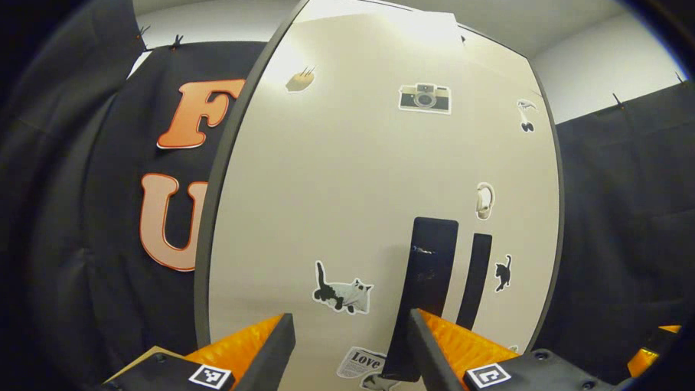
(1) Check whether the distance from the camera to the point at <177, 253> is below 30 cm.
Solution: No.
(2) Check whether the distance from the camera to the point at <499, 42> is below 79 cm.
Solution: Yes.
(3) Check whether the distance from the camera to the point at <234, 373> is below 3 cm.
Solution: No.
(4) Check whether the distance from the camera to the point at <272, 46> is below 70 cm.
Solution: Yes.
